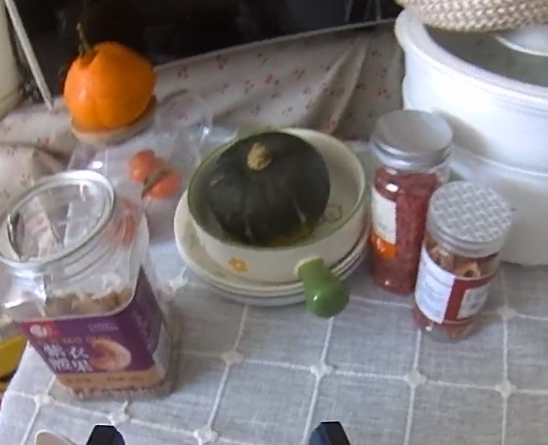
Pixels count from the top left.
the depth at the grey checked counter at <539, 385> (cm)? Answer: 36.0 cm.
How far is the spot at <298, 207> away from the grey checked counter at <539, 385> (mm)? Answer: 237 mm.
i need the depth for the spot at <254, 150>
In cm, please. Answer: 41.3 cm.
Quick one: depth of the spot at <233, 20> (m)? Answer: 0.541 m.
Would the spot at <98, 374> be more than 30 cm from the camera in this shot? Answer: Yes.
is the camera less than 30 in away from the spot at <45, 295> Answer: Yes.
